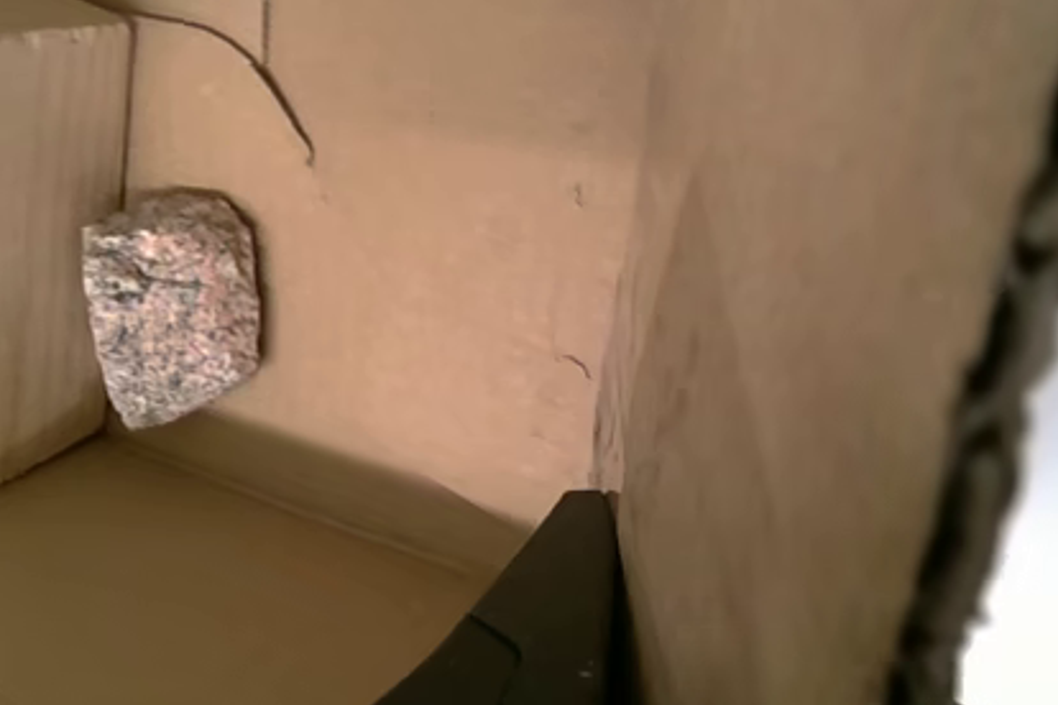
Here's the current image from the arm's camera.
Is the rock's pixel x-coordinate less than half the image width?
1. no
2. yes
2
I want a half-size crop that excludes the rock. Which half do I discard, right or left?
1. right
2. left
2
